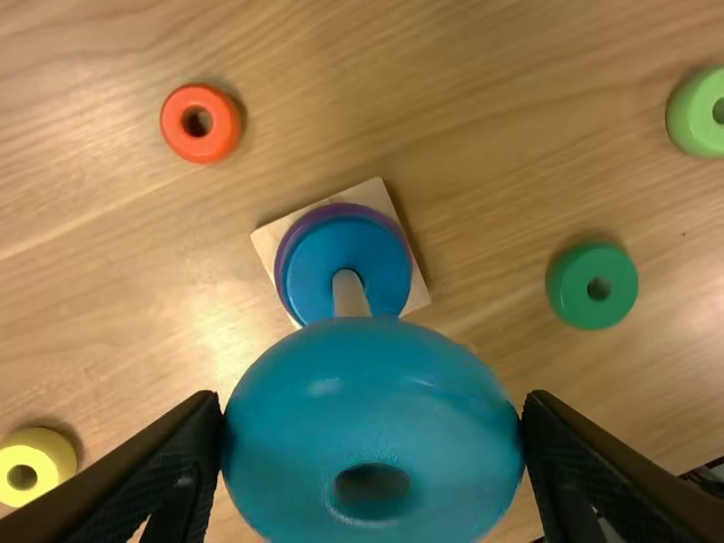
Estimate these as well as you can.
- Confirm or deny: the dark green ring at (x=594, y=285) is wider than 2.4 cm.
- yes
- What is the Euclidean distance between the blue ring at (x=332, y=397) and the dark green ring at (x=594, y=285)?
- That's roughly 26.2 cm.
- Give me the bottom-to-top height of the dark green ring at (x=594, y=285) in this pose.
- It's 2.0 cm tall.
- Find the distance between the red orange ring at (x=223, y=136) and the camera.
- Looks like 24.5 cm.
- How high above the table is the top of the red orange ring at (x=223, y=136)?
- It reaches 2.0 cm.
